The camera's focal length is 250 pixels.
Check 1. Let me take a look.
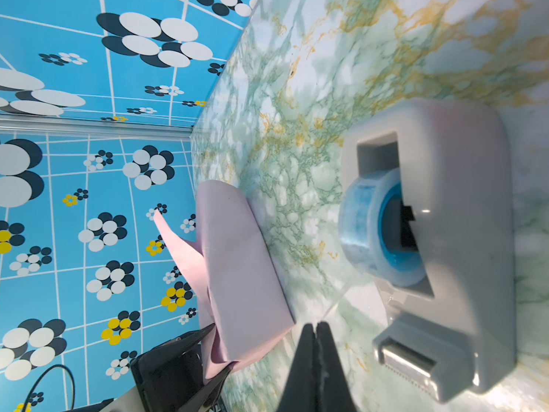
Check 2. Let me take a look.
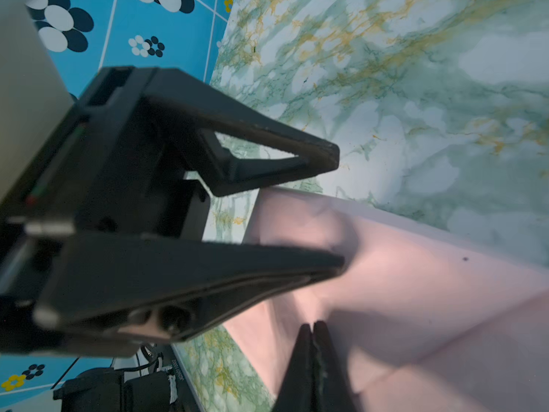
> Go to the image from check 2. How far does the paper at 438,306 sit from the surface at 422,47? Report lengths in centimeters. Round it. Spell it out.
Twenty-three centimetres
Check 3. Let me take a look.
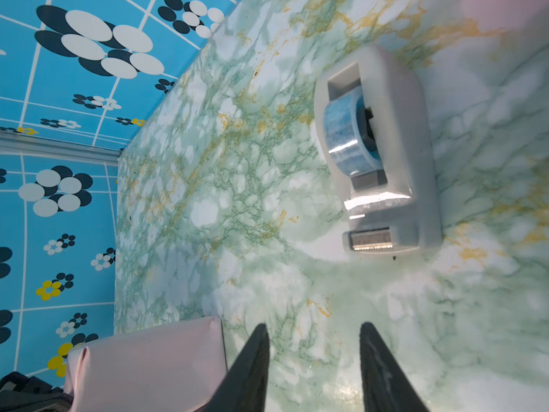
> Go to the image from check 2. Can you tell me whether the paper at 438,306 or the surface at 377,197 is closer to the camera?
The paper at 438,306
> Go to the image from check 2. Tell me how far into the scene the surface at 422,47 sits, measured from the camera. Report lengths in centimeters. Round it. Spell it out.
Twenty centimetres
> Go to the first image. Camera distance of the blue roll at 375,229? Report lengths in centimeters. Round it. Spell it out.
Nine centimetres
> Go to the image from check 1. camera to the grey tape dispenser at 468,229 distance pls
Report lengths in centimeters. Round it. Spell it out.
Eight centimetres
